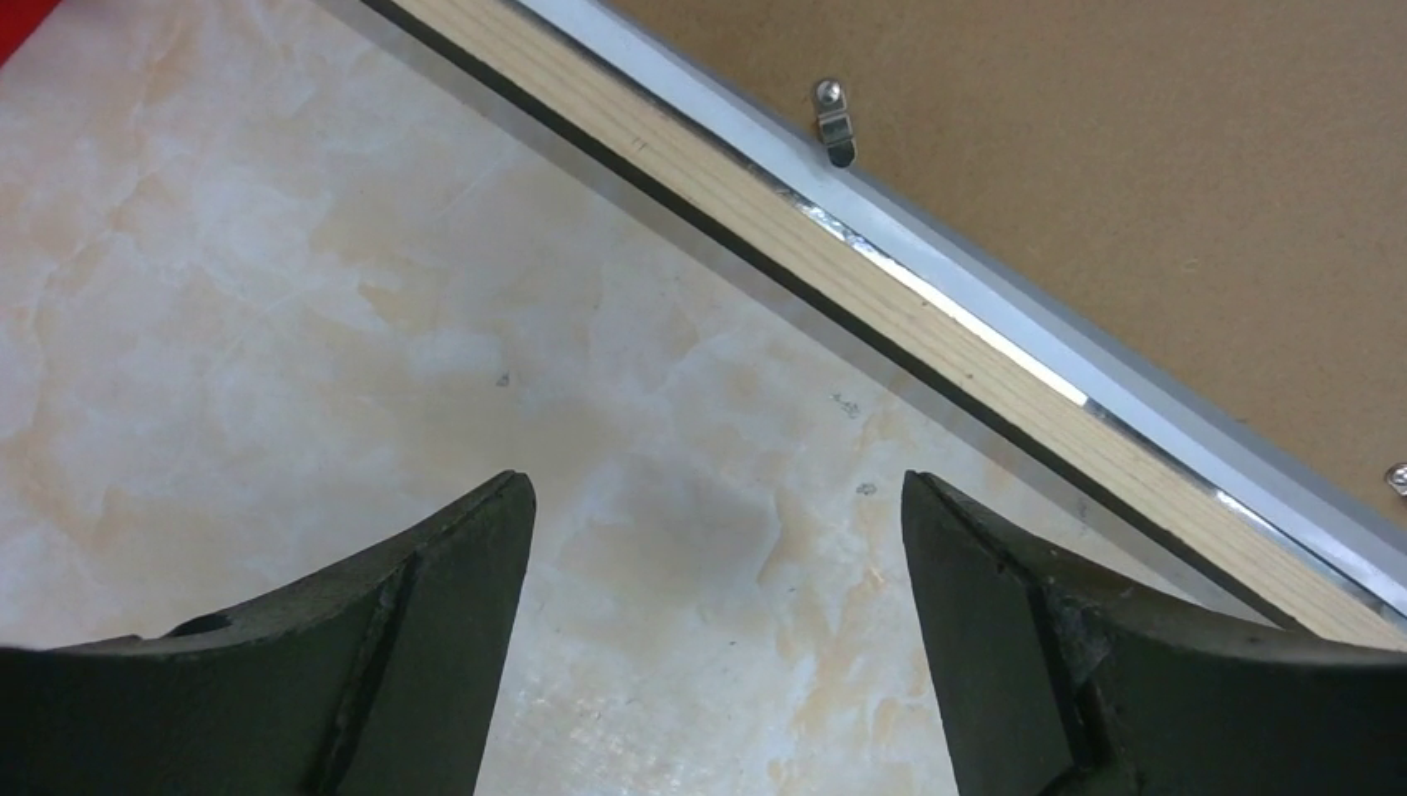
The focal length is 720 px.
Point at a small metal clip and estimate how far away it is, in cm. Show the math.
Position in the image: (828, 98)
Edges: (825, 78), (842, 166)
Size in pixels = sqrt((842 - 825)**2 + (166 - 78)**2) = 90 px
Real size ~ 2.5 cm
Depth = focal length * real size / size in pixels = 720 * 2.5 / 90 = 20.0 cm
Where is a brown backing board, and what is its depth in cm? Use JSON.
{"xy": [1155, 145], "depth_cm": 21.3}
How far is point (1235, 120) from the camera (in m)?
0.213
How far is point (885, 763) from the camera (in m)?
0.214
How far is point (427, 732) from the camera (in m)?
0.096
